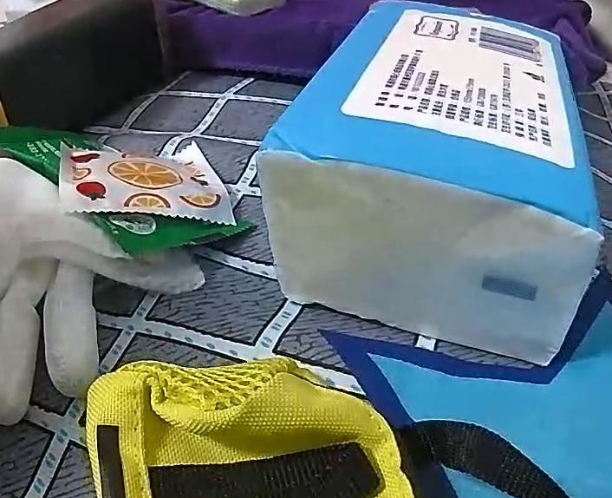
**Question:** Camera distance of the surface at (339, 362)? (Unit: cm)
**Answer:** 14.5 cm

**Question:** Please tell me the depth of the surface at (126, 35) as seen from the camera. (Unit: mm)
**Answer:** 269 mm

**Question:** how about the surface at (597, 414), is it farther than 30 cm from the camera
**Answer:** No

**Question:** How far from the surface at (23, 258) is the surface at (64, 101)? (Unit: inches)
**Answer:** 5.4 in

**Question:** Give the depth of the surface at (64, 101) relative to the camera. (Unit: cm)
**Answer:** 24.8 cm

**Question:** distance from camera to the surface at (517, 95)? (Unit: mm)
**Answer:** 156 mm

